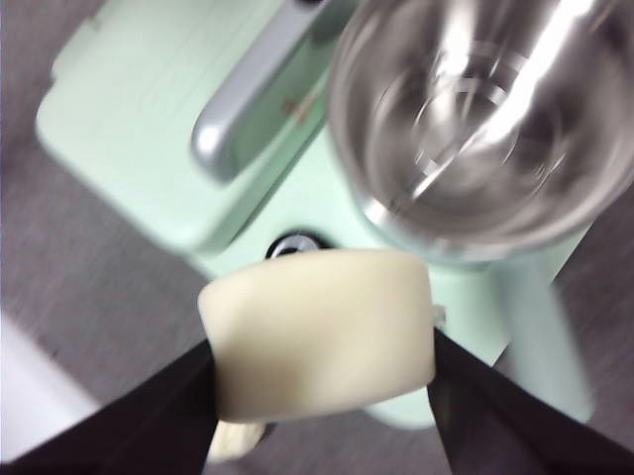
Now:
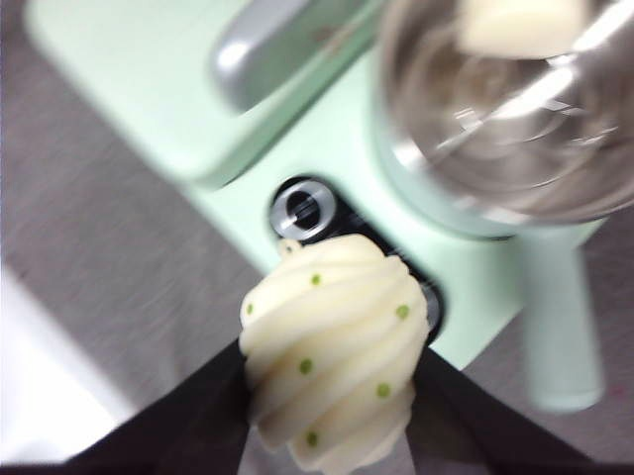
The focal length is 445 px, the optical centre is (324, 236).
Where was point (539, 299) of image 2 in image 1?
[518, 323]
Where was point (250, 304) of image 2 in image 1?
moved
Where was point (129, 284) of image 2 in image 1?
[150, 351]
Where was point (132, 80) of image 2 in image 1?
[129, 169]
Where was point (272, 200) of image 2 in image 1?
[266, 257]
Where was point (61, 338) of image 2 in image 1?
[94, 410]
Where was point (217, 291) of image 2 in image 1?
hidden
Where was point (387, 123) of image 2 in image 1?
[348, 179]
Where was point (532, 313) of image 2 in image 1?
[514, 338]
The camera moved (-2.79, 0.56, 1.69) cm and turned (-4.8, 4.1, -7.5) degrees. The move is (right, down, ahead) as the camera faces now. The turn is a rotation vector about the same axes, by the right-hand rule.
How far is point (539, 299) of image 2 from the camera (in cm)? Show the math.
Same point in image 1: (518, 323)
Lens distortion: small
With the camera's turn undone = (518, 323) rotated by (4.8, -4.1, 7.5) degrees = (469, 305)
Parallax in x = 469 − 539 = -70 px
Pixels from centre = 469 − 324 = 145 px
Depth = (focal length × move right − pixels from centre × move ahead) ÷ parallax = (445 × (-2.79) − 145 × 1.69) ÷ (-70) = (-1241.55 − 245.05) ÷ (-70) = -1486.6 ÷ (-70) = 21.2 cm
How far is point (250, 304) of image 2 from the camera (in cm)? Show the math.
Same point in image 1: it moved, so can't triangulate
Depth ≈ 10.4 cm
